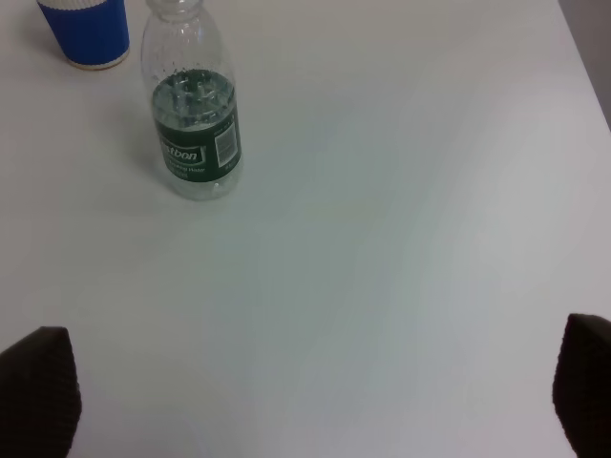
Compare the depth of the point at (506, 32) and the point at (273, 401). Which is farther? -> The point at (506, 32)
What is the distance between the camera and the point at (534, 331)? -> 0.388 metres
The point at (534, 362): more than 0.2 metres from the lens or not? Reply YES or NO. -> YES
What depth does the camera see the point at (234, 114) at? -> 0.401 metres
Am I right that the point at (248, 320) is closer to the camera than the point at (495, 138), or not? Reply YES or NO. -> YES
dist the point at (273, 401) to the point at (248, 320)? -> 0.059 metres
